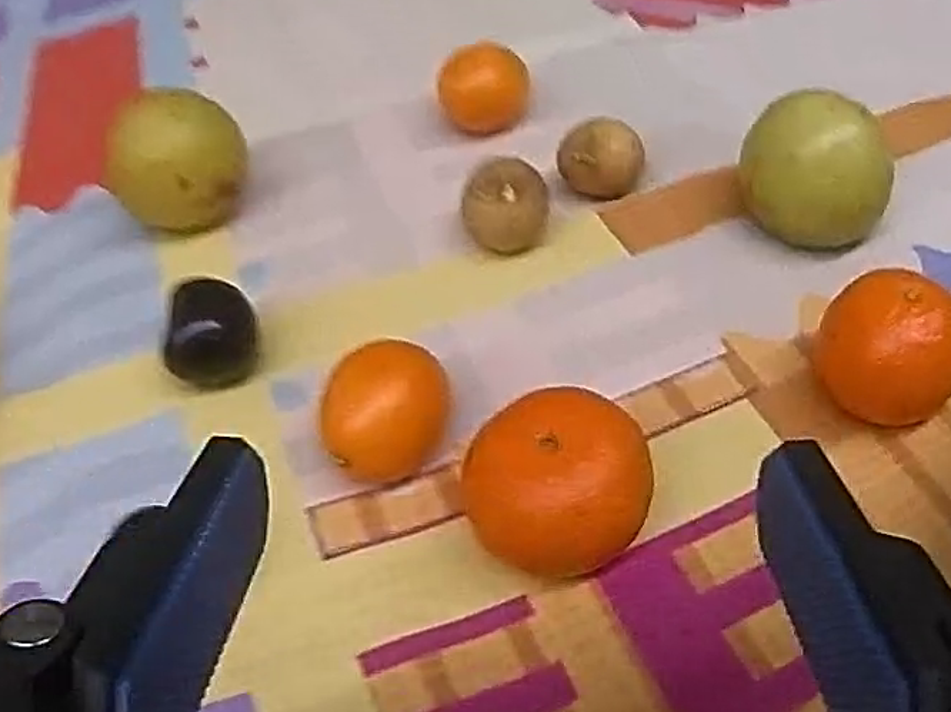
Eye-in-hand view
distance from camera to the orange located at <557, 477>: 16.9 cm
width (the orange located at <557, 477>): 3.9 cm
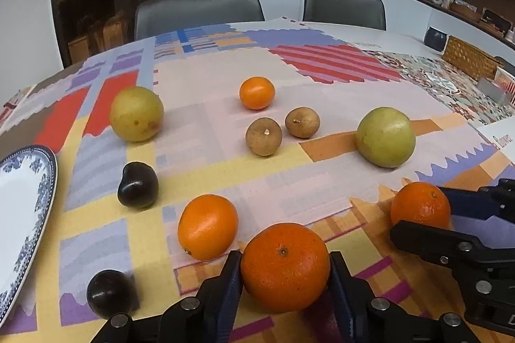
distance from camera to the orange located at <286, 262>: 9.6 cm
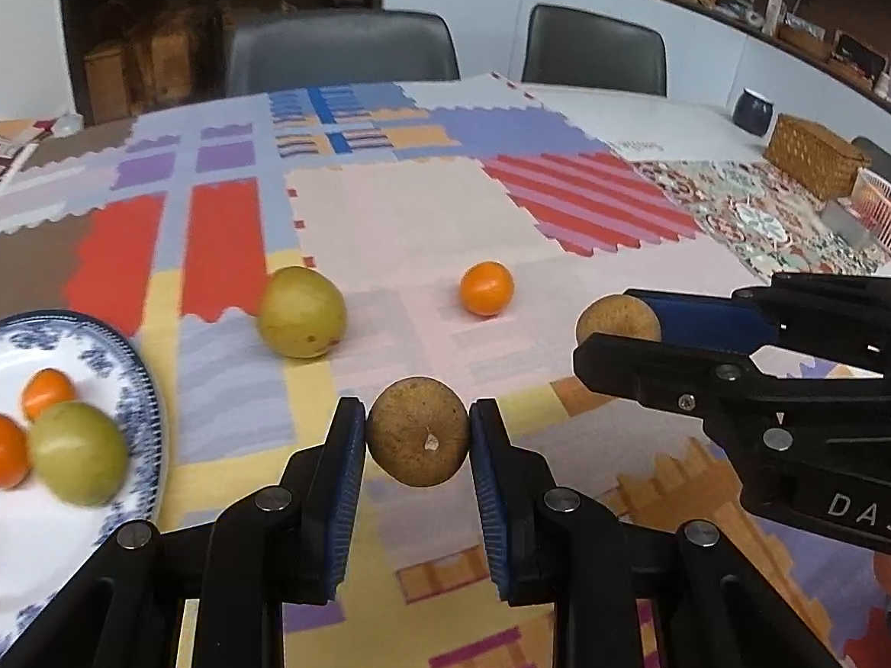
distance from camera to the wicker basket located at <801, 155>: 57.7 cm
